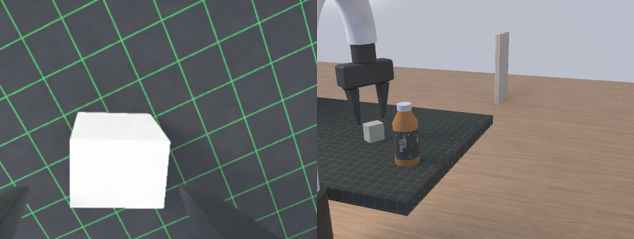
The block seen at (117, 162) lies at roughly 4.4in from the camera.
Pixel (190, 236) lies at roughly 7.2in from the camera.
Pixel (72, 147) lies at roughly 4.1in from the camera.
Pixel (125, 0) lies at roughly 5.3in from the camera.
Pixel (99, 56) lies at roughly 5.5in from the camera.
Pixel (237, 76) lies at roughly 6.3in from the camera.
